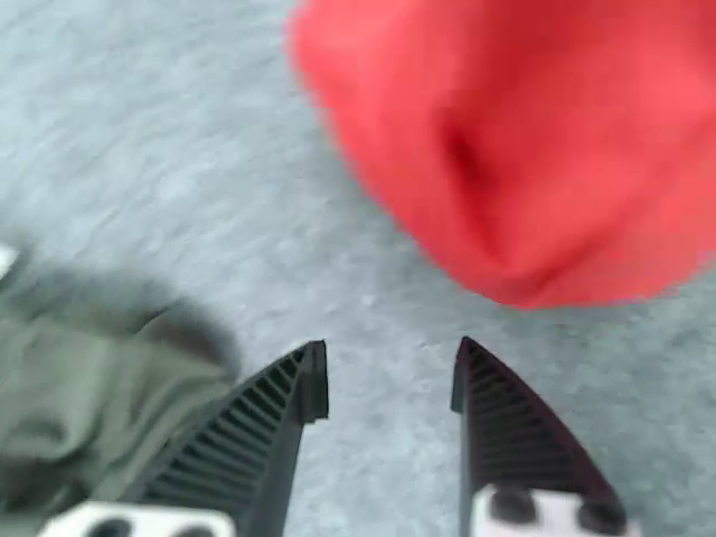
Input: Range to the olive-green garment @ column 78, row 403? No need to be exact.
Output: It's roughly 22 cm from the lens.
Input: What's the depth to the spot at column 650, row 446? No need to be exact.
Output: About 21 cm.
Input: Estimate depth: the spot at column 632, row 457. No need to be exact.
Output: It's 21 cm away.
Input: How far does the spot at column 321, row 162 lie from the point of view of this shot? No need to be exact.
Output: I'd estimate 24 cm.
Input: Estimate the camera's range to the spot at column 102, row 346. No need to be exact.
Output: About 22 cm.
Input: What depth would a depth sensor at the camera report for the spot at column 163, row 78? No need to be exact.
Output: Somewhere near 25 cm.
Input: Guess how far the spot at column 386, row 378 is from the lens. No need to be exact.
Output: Looks like 23 cm.
